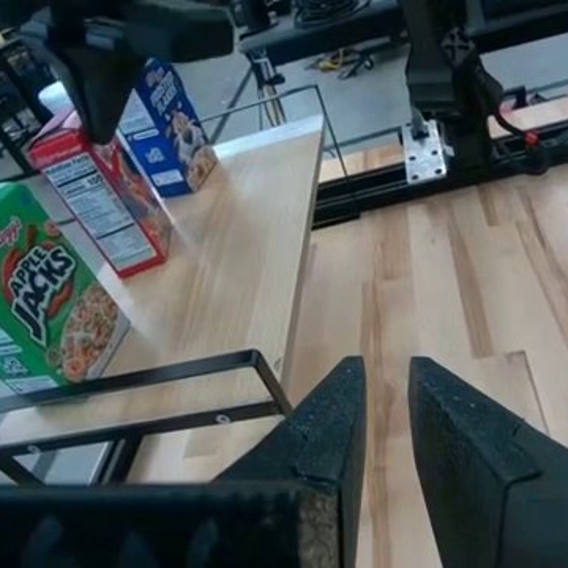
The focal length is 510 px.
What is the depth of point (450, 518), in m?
0.078
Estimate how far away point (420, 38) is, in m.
0.536
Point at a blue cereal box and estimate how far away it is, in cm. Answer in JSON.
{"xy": [163, 134], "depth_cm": 47.7}
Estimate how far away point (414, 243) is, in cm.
58.6
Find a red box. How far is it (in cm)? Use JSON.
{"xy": [109, 198], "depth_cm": 38.3}
